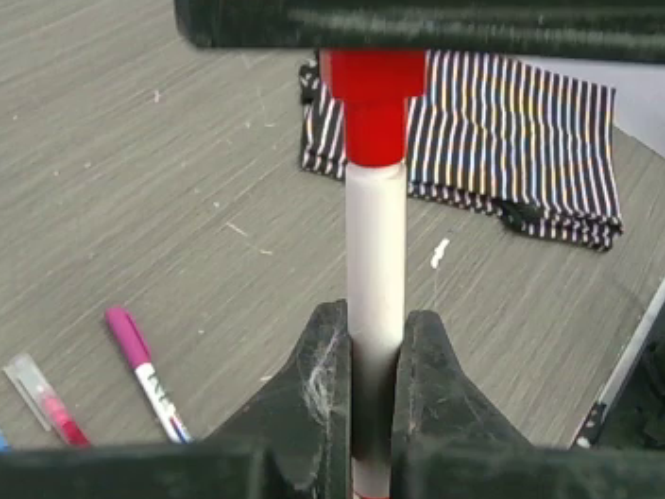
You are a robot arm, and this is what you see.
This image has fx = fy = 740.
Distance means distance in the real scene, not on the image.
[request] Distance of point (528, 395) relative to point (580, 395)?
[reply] A straight line from point (580, 395) to point (528, 395) would be 1.6 inches long.
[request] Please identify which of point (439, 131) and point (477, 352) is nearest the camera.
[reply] Of the two, point (439, 131) and point (477, 352), the one nearest the camera is point (477, 352).
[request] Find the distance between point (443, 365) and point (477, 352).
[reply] The actual distance between point (443, 365) and point (477, 352) is close to 16.0 inches.
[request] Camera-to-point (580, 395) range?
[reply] Along the camera's viewing axis, point (580, 395) is 19.9 inches out.
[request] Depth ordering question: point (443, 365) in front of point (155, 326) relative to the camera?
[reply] yep
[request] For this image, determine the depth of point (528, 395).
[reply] Point (528, 395) is at a depth of 19.4 inches.
